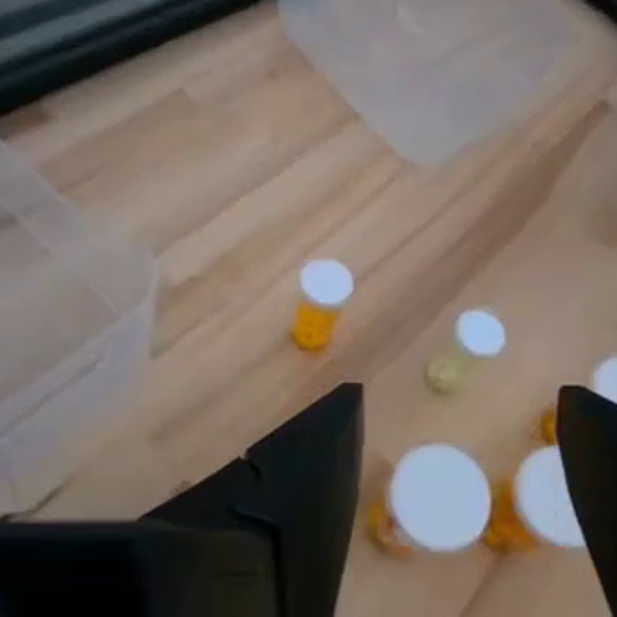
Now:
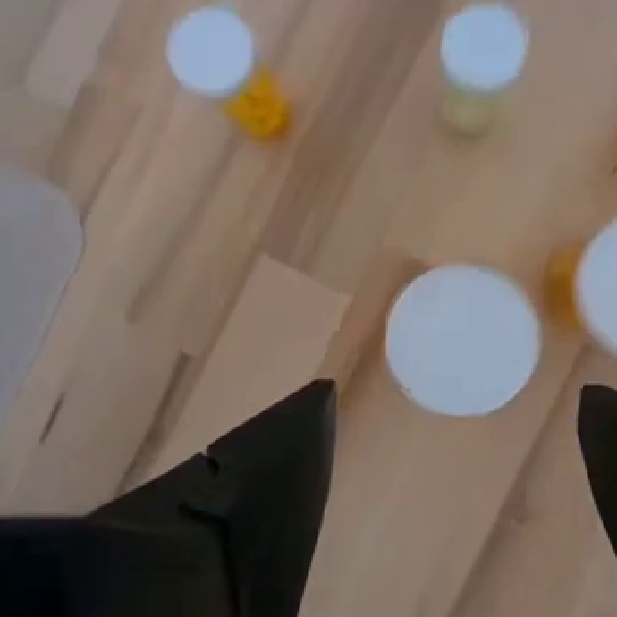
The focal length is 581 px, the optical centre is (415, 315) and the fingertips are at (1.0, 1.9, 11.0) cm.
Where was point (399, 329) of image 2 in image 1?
[404, 478]
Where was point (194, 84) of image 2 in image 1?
[312, 296]
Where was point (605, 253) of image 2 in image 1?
[534, 467]
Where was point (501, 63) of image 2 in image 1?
[490, 344]
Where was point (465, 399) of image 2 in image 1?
[439, 536]
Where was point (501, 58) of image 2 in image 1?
[490, 341]
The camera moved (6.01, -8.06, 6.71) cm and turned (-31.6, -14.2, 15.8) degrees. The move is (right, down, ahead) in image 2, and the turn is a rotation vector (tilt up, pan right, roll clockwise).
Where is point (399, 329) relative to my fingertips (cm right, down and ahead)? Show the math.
Match in image 1: (404, 478)
Lens distortion: small
With the camera's turn undone = (404, 478) rotated by (31.6, 14.2, -15.8) degrees = (553, 127)
Parallax in y = 127 - 329 = -202 px
Pixels from centre = 127 - 315 = -188 px
Depth = (focal length * move down - pixels from centre * move ahead) / parallax = (581 * (-8.06) - (-188) * 6.71) / (-202) = (-4682.86 - (-1261.48)) / (-202) = -3421.38 / (-202) = 16.9 cm
Right of the camera = (x - centre x) * depth / focal length = (399 - 415) * 16.9 / 581 = -0.5 cm
Down from the camera = (y - centre y) * depth / focal length = (329 - 315) * 16.9 / 581 = 0.4 cm
Offset = (right, down, depth) - fingertips = (-0.5, 0.4, 16.9) - (1.0, 1.9, 11.0) = (-1.5, -1.5, 5.9) cm
If I closed now, would that point be between the fingertips? no
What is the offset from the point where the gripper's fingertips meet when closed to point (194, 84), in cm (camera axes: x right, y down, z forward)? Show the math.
Match in image 1: (312, 296)
Lens distortion: small
With the camera's turn undone = (312, 296) rotated by (31.6, 14.2, -15.8) degrees = (402, -47)
Parallax in x = 402 - 194 = 208 px
Pixels from centre = 402 - 415 = -13 px
Depth = (focal length * move right - pixels from centre * move ahead) / parallax = (581 * 6.01 - (-13) * 6.71) / 208 = (3491.81 - (-87.23)) / 208 = 3579.04 / 208 = 17.2 cm
Right of the camera = (x - centre x) * depth / focal length = (194 - 415) * 17.2 / 581 = -6.5 cm
Down from the camera = (y - centre y) * depth / focal length = (84 - 315) * 17.2 / 581 = -6.8 cm
Offset = (right, down, depth) - fingertips = (-6.5, -6.8, 17.2) - (1.0, 1.9, 11.0) = (-7.5, -8.7, 6.2) cm
If I closed now, would that point be between the fingertips? no
